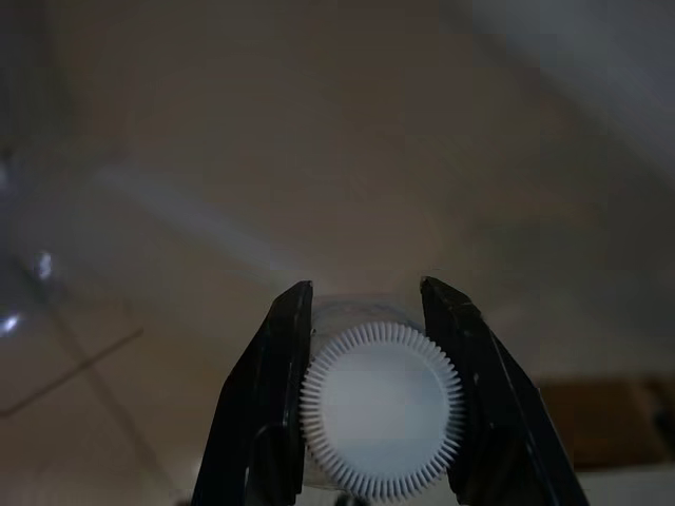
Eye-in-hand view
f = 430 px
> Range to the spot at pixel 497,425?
about 6.8cm
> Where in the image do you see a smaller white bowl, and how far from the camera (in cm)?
not in the image
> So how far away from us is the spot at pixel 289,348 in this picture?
about 7.7cm
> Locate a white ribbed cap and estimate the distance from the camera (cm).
382,410, 7.2cm
